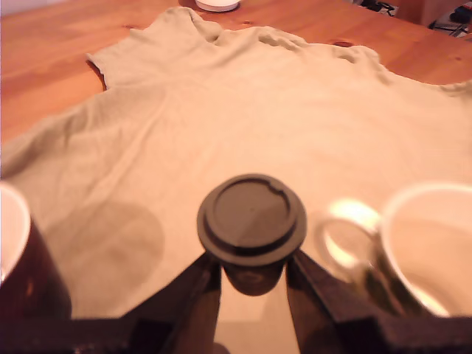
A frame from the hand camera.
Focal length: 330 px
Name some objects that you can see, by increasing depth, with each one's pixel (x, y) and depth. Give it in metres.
1. dark red mug: [32, 285]; 0.147 m
2. white mug: [418, 259]; 0.197 m
3. beige t-shirt: [115, 184]; 0.262 m

